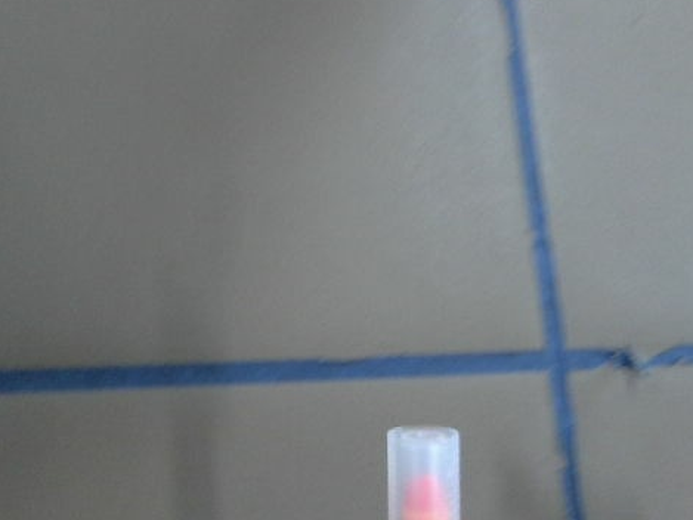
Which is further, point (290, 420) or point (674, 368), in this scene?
point (674, 368)

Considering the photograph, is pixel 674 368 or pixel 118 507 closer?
pixel 118 507

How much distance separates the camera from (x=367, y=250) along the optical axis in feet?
1.105

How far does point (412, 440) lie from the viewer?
15.4 cm

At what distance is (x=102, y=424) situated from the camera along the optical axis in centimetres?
29.8

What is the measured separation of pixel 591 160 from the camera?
367 mm

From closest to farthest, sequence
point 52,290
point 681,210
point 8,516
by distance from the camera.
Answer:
point 8,516, point 52,290, point 681,210

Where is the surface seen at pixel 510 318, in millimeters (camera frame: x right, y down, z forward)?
(80, 29, 333)

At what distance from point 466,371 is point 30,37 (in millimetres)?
277

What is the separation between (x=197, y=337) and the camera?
314mm

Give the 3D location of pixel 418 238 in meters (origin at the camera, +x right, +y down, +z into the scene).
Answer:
(0.036, -0.011, 0.342)

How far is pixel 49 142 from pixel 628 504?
1.054 ft

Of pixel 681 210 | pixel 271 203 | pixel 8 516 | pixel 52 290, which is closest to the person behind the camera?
pixel 8 516

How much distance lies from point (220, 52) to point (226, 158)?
63 millimetres

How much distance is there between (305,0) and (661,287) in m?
0.247

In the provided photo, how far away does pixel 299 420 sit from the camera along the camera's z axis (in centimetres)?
30.6

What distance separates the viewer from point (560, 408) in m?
0.320

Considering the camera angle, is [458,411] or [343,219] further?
[343,219]

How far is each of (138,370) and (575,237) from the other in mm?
223

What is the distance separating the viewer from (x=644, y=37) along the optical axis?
1.311 feet

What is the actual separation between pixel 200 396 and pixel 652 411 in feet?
0.694

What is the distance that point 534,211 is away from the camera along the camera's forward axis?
35.3cm

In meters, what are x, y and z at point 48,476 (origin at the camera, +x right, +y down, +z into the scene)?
(-0.122, 0.089, 0.289)
